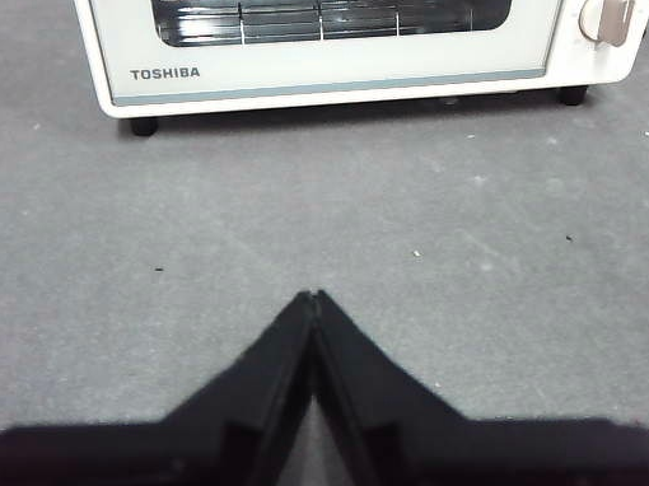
Is the gripper going to be short of the oven at (341,83) even after moving 0.13 m in the direction it points?
yep
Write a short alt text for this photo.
A robot gripper points across a scuffed grey surface towards a white kitchen appliance.
How far should you strafe to line up with the oven at (341,83)? A rough figure will do.
right 0.02 m
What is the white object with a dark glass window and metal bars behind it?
It is a toaster oven.
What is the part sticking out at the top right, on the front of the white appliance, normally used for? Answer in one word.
Turning
